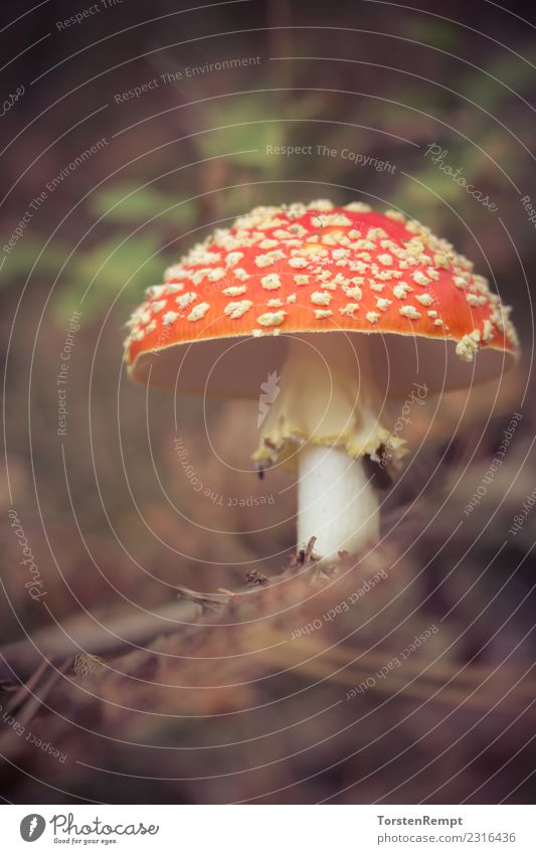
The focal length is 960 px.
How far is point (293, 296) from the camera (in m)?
0.224
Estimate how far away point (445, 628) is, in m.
0.232
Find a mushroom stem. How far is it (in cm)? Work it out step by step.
Pixel: (335, 502)
Edge pixels: (320, 446), (347, 550)
Size in the image = √((347 - 320)² + (550 - 446)²) = 107 px
Real size ≈ 2.9 cm
Distance from the camera = focal length × real size / size in the image = 960 × 2.9 / 107 = 26.0 cm
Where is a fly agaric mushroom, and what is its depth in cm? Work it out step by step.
Pixel: (321, 340)
Edge pixels: (131, 322), (514, 358)
Size in the image = √((514 - 131)² + (358 - 322)²) = 385 px
Real size ≈ 9.9 cm
Distance from the camera = focal length × real size / size in the image = 960 × 9.9 / 385 = 24.7 cm
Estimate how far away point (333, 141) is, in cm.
30.8
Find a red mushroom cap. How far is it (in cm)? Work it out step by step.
Pixel: (318, 286)
Edge pixels: (149, 292), (487, 283)
Size in the image = √((487 - 149)² + (292 - 283)²) = 338 px
Real size ≈ 8.2 cm
Distance from the camera = focal length × real size / size in the image = 960 × 8.2 / 338 = 23.3 cm
